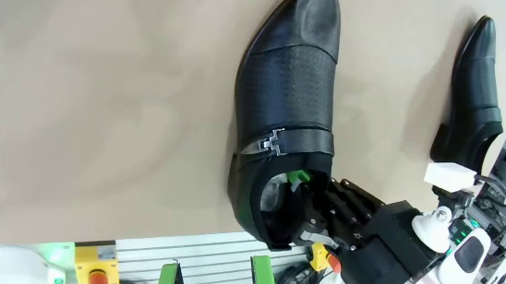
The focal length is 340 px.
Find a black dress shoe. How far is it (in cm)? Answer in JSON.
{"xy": [287, 67], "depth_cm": 28.8}
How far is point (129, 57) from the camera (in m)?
0.284
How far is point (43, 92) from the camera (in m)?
0.276
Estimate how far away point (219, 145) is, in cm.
36.7
